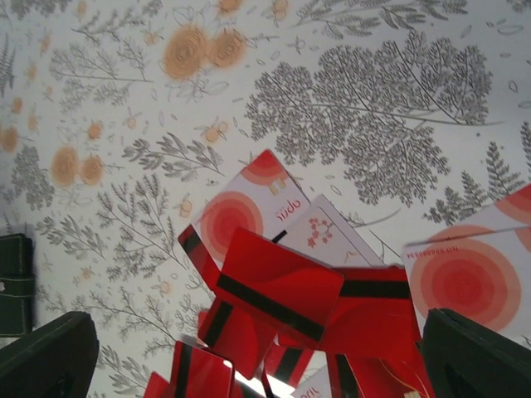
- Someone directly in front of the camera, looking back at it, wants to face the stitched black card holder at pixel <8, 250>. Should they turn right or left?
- right
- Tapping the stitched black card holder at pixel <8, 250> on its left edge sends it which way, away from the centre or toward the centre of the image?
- toward the centre
